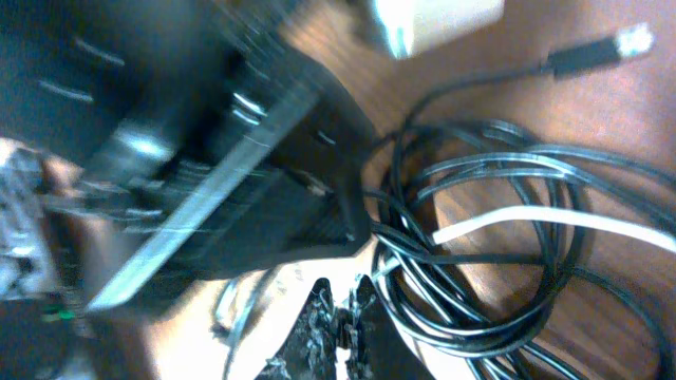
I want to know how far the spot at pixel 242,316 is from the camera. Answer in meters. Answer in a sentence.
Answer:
The distance between the lens and the spot at pixel 242,316 is 0.218 meters.
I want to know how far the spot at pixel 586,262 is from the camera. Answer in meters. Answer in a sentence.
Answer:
The distance between the lens and the spot at pixel 586,262 is 0.154 meters.
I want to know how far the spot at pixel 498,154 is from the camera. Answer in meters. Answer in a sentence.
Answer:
The distance between the lens and the spot at pixel 498,154 is 0.172 meters.
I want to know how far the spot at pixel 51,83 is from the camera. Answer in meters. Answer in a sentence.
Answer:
The distance between the lens and the spot at pixel 51,83 is 0.063 meters.
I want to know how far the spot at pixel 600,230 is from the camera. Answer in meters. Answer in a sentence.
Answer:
The distance between the lens and the spot at pixel 600,230 is 0.155 meters.
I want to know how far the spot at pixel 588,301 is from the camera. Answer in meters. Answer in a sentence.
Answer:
The distance between the lens and the spot at pixel 588,301 is 0.150 meters.
